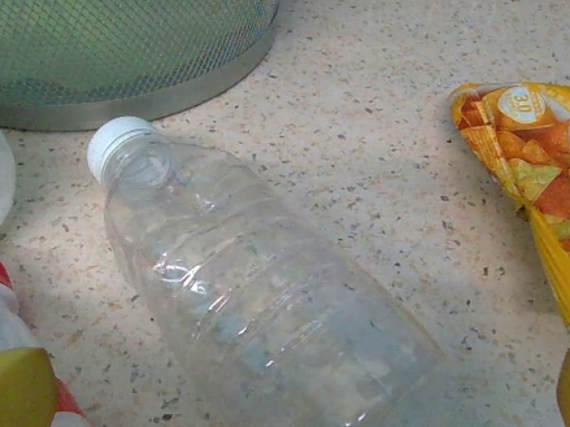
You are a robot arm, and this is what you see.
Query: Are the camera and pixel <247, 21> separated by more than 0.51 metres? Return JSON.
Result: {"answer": false}
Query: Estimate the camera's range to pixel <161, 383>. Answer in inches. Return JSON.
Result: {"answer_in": 6.7}
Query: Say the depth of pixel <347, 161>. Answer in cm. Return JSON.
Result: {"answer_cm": 23.9}
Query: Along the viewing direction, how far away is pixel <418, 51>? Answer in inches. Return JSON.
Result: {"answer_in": 12.0}
